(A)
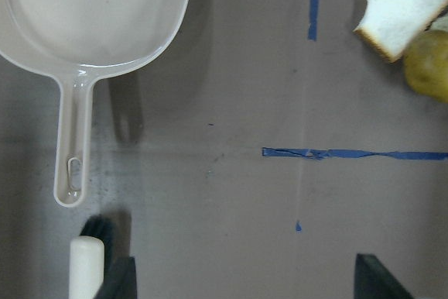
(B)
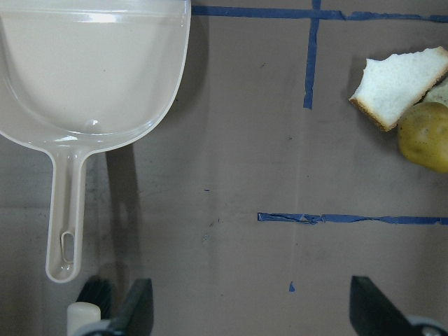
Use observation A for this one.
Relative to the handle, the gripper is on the right.
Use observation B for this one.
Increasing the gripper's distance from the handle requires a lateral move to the right.
